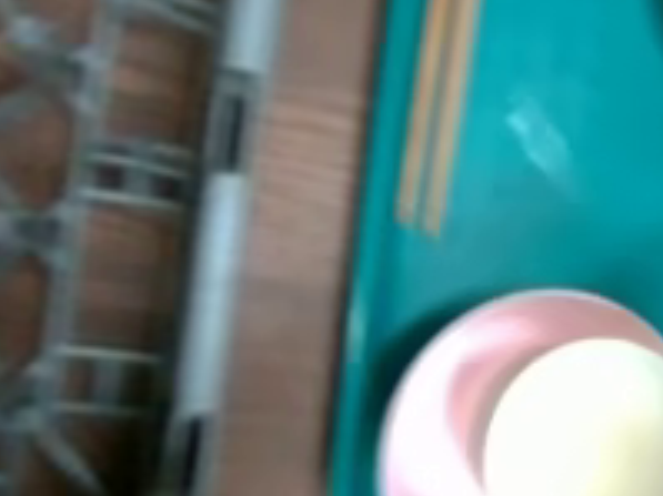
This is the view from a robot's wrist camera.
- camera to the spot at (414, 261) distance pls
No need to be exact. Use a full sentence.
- In camera coordinates, the spot at (414, 261) has a depth of 420 millimeters.
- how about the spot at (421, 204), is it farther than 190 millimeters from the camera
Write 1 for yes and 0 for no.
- 1
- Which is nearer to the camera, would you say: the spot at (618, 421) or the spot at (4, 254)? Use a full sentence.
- The spot at (618, 421) and the spot at (4, 254) differ in depth, and the closer of them is the spot at (618, 421).
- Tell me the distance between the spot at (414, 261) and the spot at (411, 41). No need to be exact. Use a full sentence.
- The segment joining the spot at (414, 261) and the spot at (411, 41) has a length of 84 millimeters.
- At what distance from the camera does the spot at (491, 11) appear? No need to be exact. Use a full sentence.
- The depth at the spot at (491, 11) is 425 millimeters.
